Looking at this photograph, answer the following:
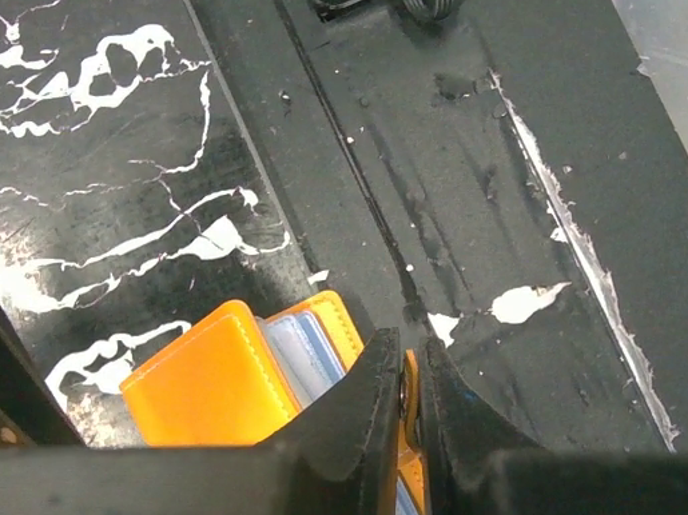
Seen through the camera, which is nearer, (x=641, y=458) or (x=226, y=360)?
(x=641, y=458)

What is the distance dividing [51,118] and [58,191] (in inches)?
1.11

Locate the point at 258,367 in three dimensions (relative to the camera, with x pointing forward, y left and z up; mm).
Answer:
(185, 26, -35)

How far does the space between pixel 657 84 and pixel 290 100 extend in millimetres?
143

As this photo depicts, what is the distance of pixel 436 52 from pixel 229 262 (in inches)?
4.43

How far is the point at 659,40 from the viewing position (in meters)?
0.214

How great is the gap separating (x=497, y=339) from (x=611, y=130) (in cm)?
9.2

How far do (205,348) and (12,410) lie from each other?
0.058m

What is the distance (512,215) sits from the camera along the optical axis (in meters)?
0.216

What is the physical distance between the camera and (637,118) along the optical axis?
0.212 metres

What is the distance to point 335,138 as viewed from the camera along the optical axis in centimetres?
22.6

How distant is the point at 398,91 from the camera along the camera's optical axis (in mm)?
224

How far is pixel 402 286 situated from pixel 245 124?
8.6 cm

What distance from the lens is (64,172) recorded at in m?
0.231

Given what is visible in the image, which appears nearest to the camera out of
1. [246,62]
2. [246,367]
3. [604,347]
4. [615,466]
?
[615,466]

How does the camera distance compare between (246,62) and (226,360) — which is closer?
(226,360)

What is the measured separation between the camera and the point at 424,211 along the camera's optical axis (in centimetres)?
22.1

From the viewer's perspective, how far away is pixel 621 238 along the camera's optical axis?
0.682ft

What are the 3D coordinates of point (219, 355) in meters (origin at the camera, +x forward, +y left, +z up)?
(0.188, 0.039, -0.031)

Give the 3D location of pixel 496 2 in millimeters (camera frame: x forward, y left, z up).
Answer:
(222, -60, 100)

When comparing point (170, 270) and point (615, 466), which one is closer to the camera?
point (615, 466)

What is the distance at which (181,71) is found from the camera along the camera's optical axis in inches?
9.09

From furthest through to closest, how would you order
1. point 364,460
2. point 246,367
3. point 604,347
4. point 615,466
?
point 604,347
point 246,367
point 364,460
point 615,466
